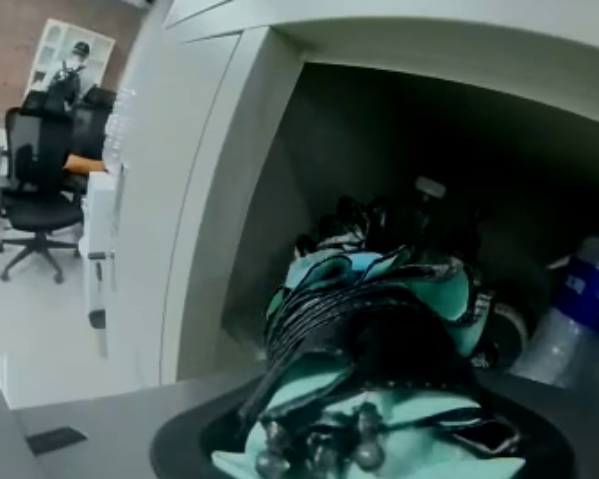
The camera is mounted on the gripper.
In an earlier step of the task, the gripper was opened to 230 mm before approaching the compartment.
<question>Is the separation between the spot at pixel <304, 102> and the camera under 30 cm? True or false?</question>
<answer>true</answer>
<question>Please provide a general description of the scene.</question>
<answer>The camera looks into an open, pale grey storage compartment, where a bundle of folded black and teal material extends from the foreground into the dark interior. A clear bottle with a blue label is at the right. To the left, beyond the compartment, there is a room with black office chairs, a pale floor and white shelving in the background.</answer>
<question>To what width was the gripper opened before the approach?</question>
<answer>230 mm</answer>
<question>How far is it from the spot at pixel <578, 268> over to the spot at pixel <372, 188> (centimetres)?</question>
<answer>A straight line from the spot at pixel <578, 268> to the spot at pixel <372, 188> would be 21.6 cm long.</answer>
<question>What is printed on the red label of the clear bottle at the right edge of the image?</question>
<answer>The label on the clear bottle is blue rather than red.</answer>
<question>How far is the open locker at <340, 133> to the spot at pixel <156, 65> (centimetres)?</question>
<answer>The open locker at <340, 133> and the spot at pixel <156, 65> sit about 25.7 cm from each other.</answer>
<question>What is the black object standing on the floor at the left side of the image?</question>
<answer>An office chair</answer>
